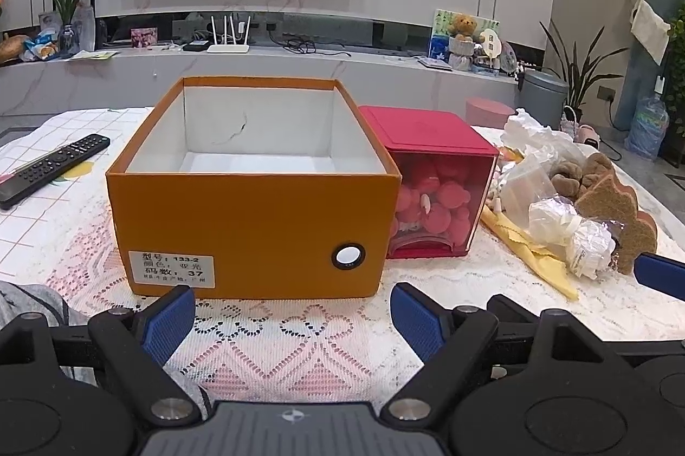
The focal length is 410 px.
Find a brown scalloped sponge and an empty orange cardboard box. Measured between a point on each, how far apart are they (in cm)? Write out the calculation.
Brown scalloped sponge: pixel (616, 212), depth ≈ 35.4 cm
Empty orange cardboard box: pixel (255, 206), depth ≈ 27.6 cm
Offset in the image plane ≈ 39.4 cm
Depth offset = 35.4 - 27.6 = 7.8 cm
Total distance = √(offset in the image plane² + depth offset²) = √(39.4² + 7.8²) = 40.2 cm
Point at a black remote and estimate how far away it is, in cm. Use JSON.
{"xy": [50, 169], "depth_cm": 46.3}
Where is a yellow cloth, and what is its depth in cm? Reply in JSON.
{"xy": [534, 253], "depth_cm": 38.5}
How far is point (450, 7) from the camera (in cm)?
180.0
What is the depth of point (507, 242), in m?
0.398
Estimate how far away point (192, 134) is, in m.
0.535
